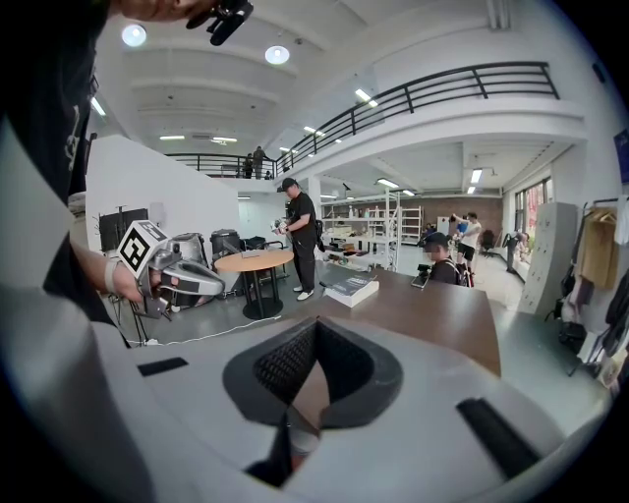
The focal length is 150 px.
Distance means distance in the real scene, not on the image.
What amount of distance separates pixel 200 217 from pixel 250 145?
686.1cm

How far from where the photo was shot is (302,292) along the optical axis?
95.53 inches

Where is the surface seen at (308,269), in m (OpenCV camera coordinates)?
(-0.123, 0.333, 2.187)

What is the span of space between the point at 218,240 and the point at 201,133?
6822mm

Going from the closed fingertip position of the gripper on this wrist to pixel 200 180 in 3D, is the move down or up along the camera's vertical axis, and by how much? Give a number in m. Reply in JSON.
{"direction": "up", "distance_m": 1.568}

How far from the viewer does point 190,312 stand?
1747 mm

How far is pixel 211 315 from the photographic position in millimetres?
1758

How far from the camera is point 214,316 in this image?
174.5 centimetres

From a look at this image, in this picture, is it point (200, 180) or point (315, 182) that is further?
point (315, 182)

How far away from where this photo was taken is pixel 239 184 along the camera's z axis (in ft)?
15.736

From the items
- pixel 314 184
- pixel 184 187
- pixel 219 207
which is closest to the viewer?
pixel 184 187

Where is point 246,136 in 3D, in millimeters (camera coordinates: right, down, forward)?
(-3588, -5700, 6123)

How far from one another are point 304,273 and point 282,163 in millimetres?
5325

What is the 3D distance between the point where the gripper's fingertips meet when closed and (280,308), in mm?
2044

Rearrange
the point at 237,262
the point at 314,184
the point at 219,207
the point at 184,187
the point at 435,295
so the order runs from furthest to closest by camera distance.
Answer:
1. the point at 314,184
2. the point at 219,207
3. the point at 184,187
4. the point at 237,262
5. the point at 435,295

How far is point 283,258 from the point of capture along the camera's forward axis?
1735mm

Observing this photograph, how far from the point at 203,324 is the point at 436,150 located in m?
5.107

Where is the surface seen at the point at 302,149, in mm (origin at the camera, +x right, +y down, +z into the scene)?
(-455, -3140, 4261)

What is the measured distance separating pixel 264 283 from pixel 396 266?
2831mm

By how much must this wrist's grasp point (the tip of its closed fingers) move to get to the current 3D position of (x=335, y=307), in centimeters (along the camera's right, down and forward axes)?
(9.9, 23.2, 56.9)

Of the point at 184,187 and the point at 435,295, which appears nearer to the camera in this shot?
the point at 435,295

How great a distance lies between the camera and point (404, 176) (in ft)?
13.427

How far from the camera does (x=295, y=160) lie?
15.940 ft

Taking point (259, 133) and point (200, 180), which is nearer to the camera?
point (200, 180)

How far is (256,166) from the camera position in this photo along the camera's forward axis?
226.98 inches

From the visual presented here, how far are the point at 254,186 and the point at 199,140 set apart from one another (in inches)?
183.55

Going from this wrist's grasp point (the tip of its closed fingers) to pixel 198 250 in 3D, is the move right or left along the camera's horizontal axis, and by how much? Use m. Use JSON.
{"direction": "left", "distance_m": 1.772}
